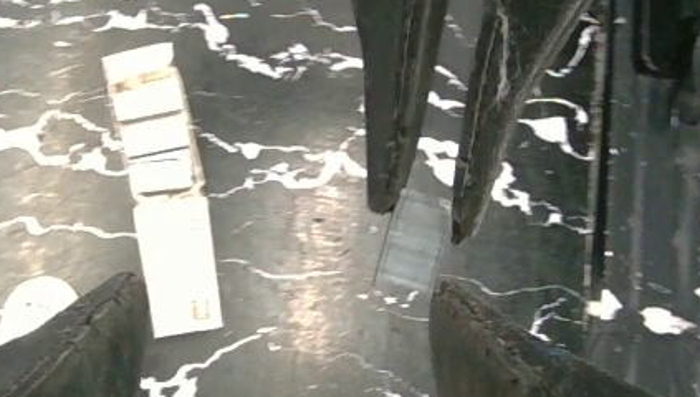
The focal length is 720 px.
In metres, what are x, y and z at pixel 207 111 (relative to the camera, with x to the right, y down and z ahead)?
(-0.064, -0.039, 0.318)

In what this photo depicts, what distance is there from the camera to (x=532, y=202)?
0.362m

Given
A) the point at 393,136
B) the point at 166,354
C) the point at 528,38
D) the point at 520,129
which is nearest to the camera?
the point at 528,38

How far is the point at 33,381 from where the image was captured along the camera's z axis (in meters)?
0.086

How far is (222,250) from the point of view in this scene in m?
0.310

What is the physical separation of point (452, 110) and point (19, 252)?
0.210m

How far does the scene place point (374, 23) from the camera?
116mm

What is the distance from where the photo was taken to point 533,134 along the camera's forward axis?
1.209 feet

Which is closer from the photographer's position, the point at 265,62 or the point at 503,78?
the point at 503,78

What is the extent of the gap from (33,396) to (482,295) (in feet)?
0.923

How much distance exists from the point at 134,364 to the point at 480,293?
0.761ft

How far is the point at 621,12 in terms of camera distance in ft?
1.306

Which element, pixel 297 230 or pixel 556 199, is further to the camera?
pixel 556 199

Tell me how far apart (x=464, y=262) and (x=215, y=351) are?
0.124 m

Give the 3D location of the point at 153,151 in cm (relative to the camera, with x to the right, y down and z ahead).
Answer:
(-8.4, -2.0, 29.9)

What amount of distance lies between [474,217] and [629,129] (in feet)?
0.915

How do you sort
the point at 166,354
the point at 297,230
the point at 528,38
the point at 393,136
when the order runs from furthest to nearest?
the point at 297,230
the point at 166,354
the point at 393,136
the point at 528,38

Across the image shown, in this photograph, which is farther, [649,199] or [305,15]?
[649,199]

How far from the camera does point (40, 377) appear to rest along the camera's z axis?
87mm

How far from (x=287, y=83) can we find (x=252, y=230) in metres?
0.071

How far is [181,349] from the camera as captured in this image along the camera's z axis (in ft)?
0.979

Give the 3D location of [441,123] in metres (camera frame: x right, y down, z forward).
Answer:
(0.044, -0.037, 0.353)

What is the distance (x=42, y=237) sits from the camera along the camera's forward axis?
288 millimetres
